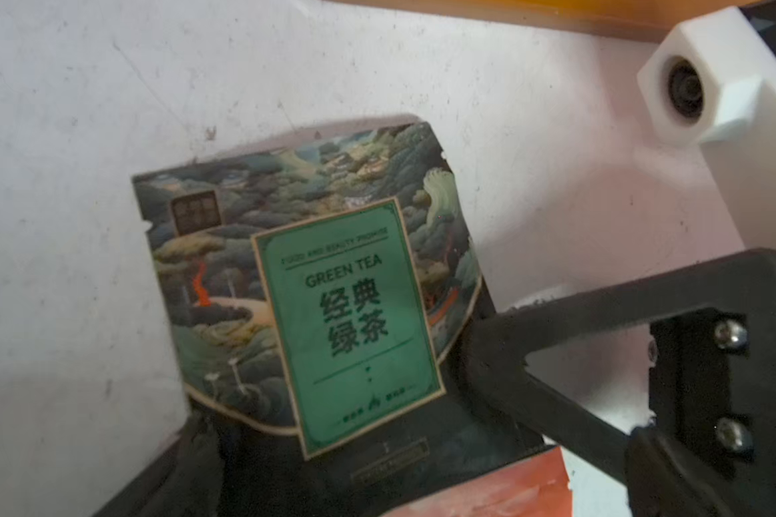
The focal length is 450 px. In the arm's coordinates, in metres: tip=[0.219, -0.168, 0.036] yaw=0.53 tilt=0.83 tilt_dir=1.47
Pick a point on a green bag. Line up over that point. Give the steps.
Green bag: at (345, 318)
Going straight down, the gripper lands at: (378, 426)
Gap right in the image: about -0.010 m
Gap up in the image: about 0.026 m
Image right, in the arm's axes = (cos(yaw), sin(yaw)) = (cos(0.53), sin(0.53)) = (0.863, 0.506)
Image up, in the arm's axes = (-sin(yaw), cos(yaw)) = (-0.506, 0.863)
Move = gap right * image right + gap up * image up = -0.010 * (0.863, 0.506) + 0.026 * (-0.506, 0.863) = (-0.022, 0.017) m
New position = tip + move = (0.219, -0.168) + (-0.022, 0.017) = (0.197, -0.151) m
Length of the move = sqrt((-0.022)^2 + 0.017^2) = 0.028 m
Lined up before the move (within 0.02 m)? 0.028 >= 0.02, so no
